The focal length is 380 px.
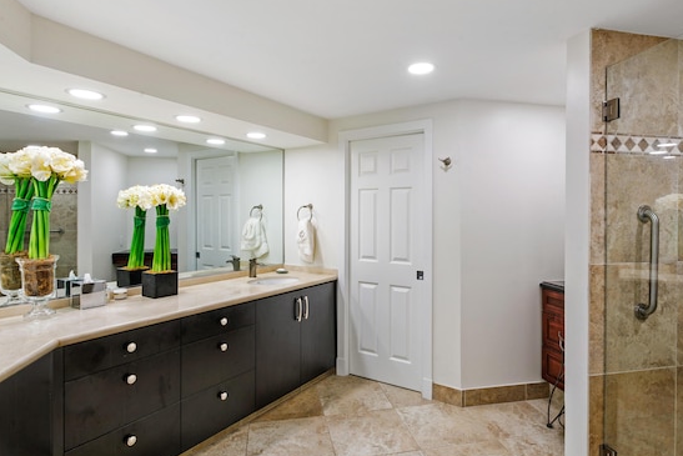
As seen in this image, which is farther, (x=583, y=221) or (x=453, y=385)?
(x=453, y=385)

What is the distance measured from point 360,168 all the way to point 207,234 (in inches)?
53.9

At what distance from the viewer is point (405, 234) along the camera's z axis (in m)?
3.07

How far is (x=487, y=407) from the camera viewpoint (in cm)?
273

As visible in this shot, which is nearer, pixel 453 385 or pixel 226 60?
pixel 226 60

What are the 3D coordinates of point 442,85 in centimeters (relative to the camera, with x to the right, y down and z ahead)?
(67, -94, 247)

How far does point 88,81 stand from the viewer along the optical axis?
1.85 meters

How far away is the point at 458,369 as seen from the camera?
109 inches

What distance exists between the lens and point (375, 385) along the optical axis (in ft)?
10.4

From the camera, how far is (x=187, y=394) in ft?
7.20

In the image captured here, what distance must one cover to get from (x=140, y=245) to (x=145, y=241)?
38 millimetres

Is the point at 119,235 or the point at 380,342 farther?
the point at 380,342

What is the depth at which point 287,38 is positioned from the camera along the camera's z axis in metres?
1.84

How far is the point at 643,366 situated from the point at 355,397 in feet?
6.24

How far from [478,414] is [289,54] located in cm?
262

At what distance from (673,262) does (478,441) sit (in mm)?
1483

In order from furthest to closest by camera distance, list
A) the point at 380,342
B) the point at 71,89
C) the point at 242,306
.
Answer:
the point at 380,342 → the point at 242,306 → the point at 71,89

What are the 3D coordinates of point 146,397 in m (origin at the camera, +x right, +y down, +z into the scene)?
(-0.98, 0.86, 1.99)

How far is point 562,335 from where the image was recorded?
2529 mm

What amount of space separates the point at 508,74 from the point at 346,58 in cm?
100

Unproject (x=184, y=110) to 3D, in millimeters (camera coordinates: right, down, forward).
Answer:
(-955, -718, 2362)

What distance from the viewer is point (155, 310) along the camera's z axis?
2.17 m

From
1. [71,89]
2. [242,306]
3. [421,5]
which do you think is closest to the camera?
[421,5]
